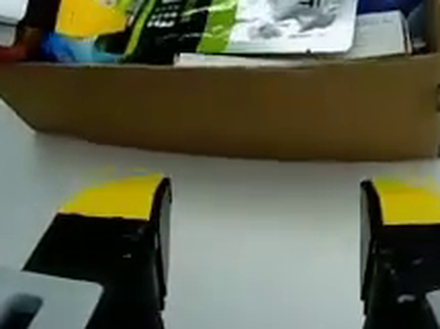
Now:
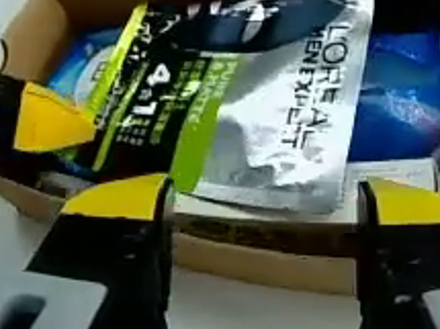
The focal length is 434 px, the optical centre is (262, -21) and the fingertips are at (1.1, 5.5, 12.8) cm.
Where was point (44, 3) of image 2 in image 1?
out of view
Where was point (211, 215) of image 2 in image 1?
[239, 65]
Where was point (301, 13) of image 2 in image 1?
out of view
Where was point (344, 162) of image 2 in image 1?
[354, 14]
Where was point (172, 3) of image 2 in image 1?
out of view
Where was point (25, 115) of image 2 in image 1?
[65, 6]
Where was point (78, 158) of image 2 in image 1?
[111, 46]
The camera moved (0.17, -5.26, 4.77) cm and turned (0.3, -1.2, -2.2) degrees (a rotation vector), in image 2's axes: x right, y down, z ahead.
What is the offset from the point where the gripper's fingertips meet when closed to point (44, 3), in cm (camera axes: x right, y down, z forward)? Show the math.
Match in image 1: out of view, so can't triangulate
Estimated depth ≈ 29.5 cm
Right of the camera ≈ -16.4 cm
Down from the camera ≈ 1.8 cm
From the fingertips = (right, down, depth) - fingertips = (-16.4, 1.8, 29.5) - (1.1, 5.5, 12.8) = (-17.5, -3.7, 16.7) cm
Is that point where the fingertips would close? no
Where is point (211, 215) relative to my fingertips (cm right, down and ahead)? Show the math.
Match in image 1: (239, 65)
Lens distortion: too large to triangulate
Estimated depth ≈ 15.9 cm
Right of the camera ≈ -2.1 cm
Down from the camera ≈ 9.7 cm
From the fingertips = (right, down, depth) - fingertips = (-2.1, 9.7, 15.9) - (1.1, 5.5, 12.8) = (-3.2, 4.2, 3.1) cm
Is that point where the fingertips would close? no
